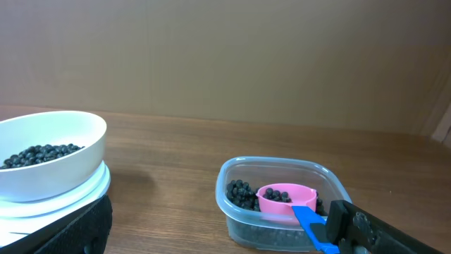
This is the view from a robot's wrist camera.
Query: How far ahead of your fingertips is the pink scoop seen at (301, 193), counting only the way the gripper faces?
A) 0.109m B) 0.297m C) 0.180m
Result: C
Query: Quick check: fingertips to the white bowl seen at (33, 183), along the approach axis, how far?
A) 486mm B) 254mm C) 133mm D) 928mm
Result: C
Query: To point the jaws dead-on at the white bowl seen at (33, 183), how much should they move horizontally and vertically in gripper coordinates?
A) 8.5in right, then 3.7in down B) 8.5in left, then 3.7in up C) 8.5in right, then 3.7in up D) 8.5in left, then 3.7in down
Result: D
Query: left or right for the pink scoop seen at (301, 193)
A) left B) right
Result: B
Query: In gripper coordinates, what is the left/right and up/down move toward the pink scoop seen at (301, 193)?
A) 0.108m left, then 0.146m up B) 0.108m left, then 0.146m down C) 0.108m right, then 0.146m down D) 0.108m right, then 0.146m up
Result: C
